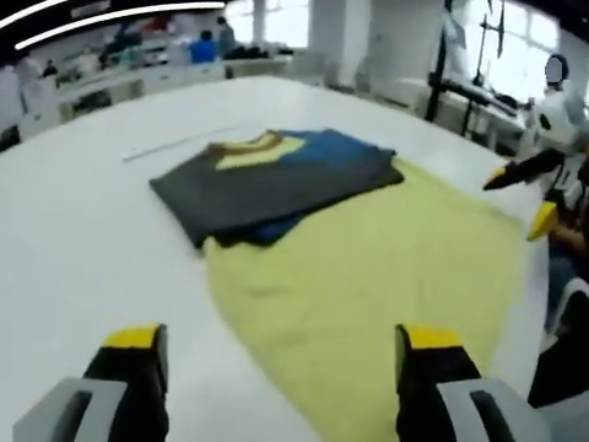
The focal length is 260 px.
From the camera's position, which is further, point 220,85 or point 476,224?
point 220,85

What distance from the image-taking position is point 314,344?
156 mm

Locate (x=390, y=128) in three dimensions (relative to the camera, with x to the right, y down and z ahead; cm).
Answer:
(22.3, -21.1, 54.6)

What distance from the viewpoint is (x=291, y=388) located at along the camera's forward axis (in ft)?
0.43

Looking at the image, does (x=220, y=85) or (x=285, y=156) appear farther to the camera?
(x=220, y=85)

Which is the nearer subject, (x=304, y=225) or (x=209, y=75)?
(x=304, y=225)

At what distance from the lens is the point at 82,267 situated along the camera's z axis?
18.1 cm

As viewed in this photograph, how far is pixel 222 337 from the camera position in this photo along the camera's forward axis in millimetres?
155

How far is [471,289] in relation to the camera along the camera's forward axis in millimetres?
194

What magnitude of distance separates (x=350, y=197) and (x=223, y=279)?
0.568ft

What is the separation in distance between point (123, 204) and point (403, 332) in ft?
1.00

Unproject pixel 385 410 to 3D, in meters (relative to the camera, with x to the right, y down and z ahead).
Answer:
(0.057, 0.113, 0.119)

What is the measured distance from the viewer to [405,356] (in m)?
0.09

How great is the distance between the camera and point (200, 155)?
1.167ft

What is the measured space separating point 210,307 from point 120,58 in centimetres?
592.1

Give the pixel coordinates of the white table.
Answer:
(36, 248)

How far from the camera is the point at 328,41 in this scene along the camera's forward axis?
12.004 ft

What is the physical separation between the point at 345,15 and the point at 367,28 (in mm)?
534
